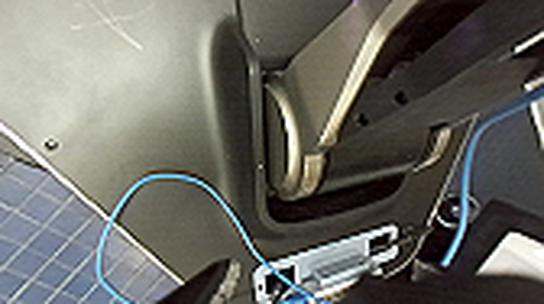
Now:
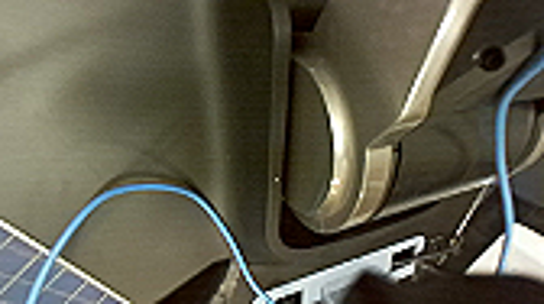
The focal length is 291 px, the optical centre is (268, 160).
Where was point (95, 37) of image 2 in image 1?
[144, 82]
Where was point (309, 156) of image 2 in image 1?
[277, 146]
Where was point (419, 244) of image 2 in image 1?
[393, 232]
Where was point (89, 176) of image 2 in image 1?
[137, 168]
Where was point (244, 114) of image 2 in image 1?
[236, 124]
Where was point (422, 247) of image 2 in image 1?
[396, 236]
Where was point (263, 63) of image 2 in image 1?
[244, 90]
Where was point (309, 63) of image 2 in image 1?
[271, 88]
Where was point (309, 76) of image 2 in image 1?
[271, 95]
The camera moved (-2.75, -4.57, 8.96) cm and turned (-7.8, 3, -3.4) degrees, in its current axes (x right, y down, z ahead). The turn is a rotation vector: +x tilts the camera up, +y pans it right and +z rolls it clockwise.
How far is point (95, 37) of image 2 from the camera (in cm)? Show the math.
Match in image 1: (144, 82)
Lens distortion: small
With the camera's turn undone = (144, 82) rotated by (7.8, -3, 3.4) degrees = (125, 27)
Disparity in x = 125 - 95 = 30 px
Pixels from centre = 125 - 268 = -143 px
Depth = (focal length × move right - pixels from centre × move ahead) / disparity = (291 × (-2.75) - (-143) × 8.96) / 30 = (-800.25 - (-1281.28)) / 30 = 481.03 / 30 = 16.0 cm
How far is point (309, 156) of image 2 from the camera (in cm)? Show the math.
Match in image 1: (277, 146)
Lens distortion: small
With the camera's turn undone = (277, 146) rotated by (7.8, -3, 3.4) degrees = (264, 106)
Disparity in y = 106 - 156 = -50 px
Pixels from centre = 106 - 160 = -54 px
Depth = (focal length × move down - pixels from centre × move ahead) / disparity = (291 × (-4.57) - (-54) × 8.96) / (-50) = (-1329.87 - (-483.84)) / (-50) = -846.03 / (-50) = 16.9 cm
